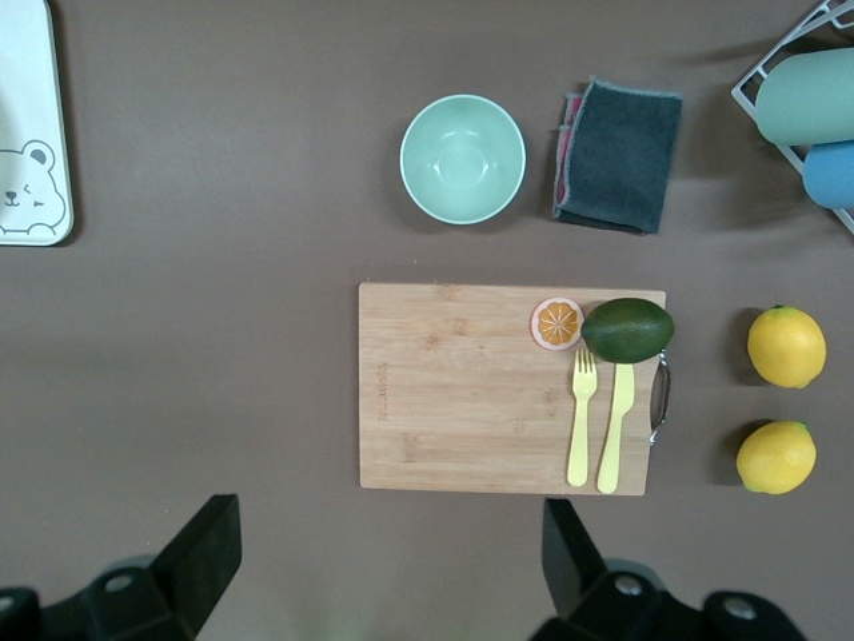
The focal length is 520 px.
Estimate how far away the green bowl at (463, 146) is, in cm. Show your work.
True span ≈ 12.1 cm
Opposite edges: (463, 95), (463, 223)
Apparent span = 223 − 95 = 128 px
Distance from the camera = focal length × true span / apparent span = 520 × 12.1 / 128 = 49.2 cm
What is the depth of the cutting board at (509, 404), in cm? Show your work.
True span ≈ 23.6 cm
Opposite edges: (507, 492), (512, 288)
Apparent span = √((512 − 507)² + (492 − 288)²) = 204 px
Distance from the camera = focal length × true span / apparent span = 520 × 23.6 / 204 = 60.2 cm
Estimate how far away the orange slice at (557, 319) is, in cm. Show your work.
True span ≈ 5.6 cm
Opposite edges: (557, 298), (557, 350)
Apparent span = 350 − 298 = 52 px
Distance from the camera = focal length × true span / apparent span = 520 × 5.6 / 52 = 56.0 cm
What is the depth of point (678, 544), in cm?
61.4
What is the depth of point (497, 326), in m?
0.560
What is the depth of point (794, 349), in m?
0.512
